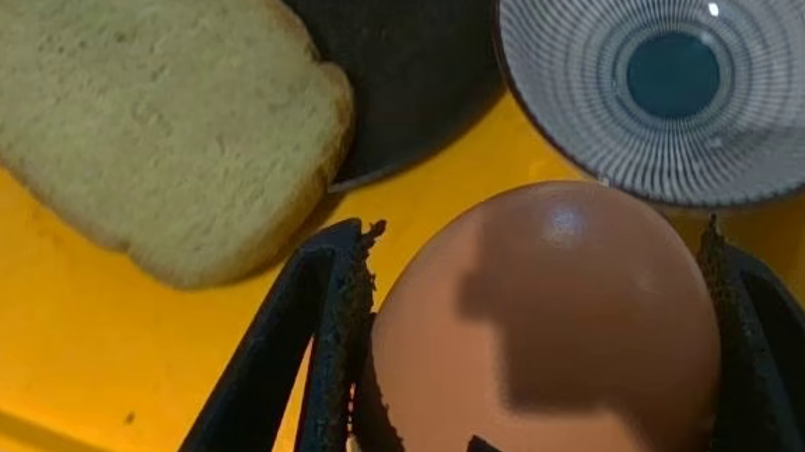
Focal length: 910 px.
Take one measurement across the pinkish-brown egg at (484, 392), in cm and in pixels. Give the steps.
Actual size ≈ 4.1 cm
Edges: (361, 378), (713, 420)
Size in the image = √((713 − 361)² + (420 − 378)²) = 354 px
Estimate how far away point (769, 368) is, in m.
0.093
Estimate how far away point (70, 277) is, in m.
0.321
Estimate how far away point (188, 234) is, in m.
0.281
